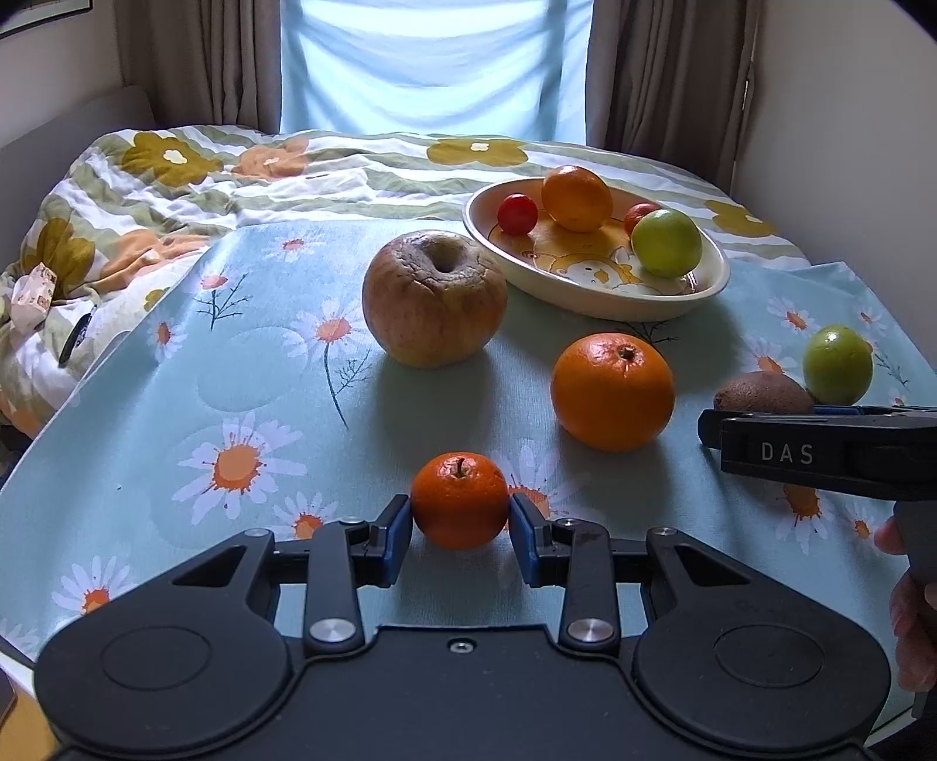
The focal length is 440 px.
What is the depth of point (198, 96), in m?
1.036
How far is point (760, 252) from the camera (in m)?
0.716
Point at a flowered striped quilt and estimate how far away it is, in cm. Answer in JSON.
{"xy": [141, 202], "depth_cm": 76.3}
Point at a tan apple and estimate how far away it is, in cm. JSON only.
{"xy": [434, 294], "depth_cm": 18.6}
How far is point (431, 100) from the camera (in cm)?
127.5
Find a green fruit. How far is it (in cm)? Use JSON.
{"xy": [665, 239], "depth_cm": 26.5}
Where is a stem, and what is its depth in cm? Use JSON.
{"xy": [327, 345], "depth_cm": 24.3}
